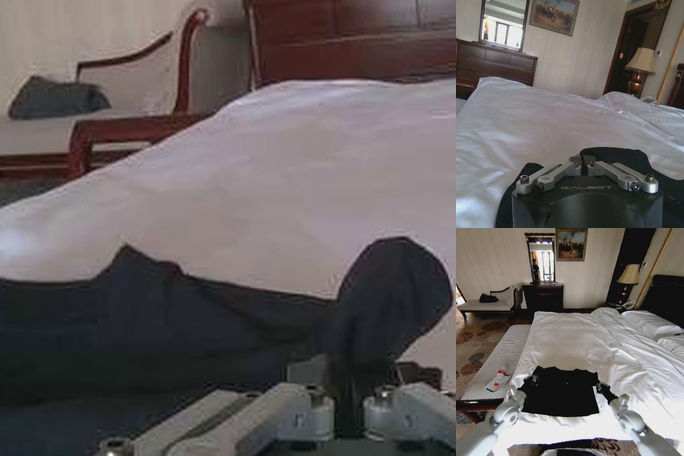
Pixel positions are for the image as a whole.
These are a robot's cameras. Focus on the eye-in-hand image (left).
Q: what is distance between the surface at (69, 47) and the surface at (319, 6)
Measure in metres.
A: 1.62 m
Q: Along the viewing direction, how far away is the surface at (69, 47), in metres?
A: 4.16 m
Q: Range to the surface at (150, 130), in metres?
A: 1.89 m
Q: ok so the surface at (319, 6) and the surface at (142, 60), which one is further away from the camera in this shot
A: the surface at (142, 60)
